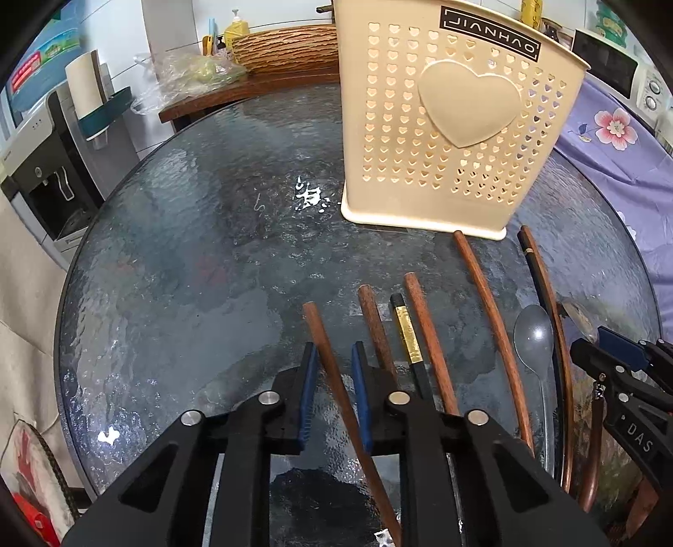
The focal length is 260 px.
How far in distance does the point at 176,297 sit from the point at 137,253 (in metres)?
0.077

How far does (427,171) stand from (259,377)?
15.1 centimetres

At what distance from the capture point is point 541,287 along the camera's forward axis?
5.71 inches

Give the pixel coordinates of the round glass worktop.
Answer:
(177, 261)

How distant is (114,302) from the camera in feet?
0.489

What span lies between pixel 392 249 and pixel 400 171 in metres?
0.052

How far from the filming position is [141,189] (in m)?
0.233

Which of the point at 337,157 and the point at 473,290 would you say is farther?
the point at 337,157

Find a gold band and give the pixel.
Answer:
[406,333]

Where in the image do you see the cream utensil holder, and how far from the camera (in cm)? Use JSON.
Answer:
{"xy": [442, 126], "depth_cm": 10.9}

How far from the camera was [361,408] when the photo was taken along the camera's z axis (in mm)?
83

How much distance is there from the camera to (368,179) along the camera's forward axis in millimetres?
151

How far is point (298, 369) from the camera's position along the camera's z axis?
0.096 m

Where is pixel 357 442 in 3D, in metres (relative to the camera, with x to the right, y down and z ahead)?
(0.010, 0.076, 0.106)

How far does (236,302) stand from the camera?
149mm

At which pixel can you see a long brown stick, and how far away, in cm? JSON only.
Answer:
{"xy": [491, 309], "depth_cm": 13.6}

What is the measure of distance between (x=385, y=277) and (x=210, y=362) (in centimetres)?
11.6

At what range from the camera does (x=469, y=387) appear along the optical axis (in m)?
0.117

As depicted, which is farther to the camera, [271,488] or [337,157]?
[337,157]

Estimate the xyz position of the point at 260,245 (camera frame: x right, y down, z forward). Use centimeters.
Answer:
(-5.2, -2.6, 17.4)

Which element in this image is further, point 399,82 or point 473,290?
point 473,290
